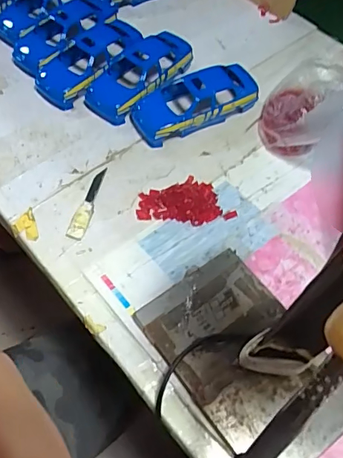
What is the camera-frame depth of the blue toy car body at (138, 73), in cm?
45.8
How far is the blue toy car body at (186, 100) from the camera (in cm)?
44.0
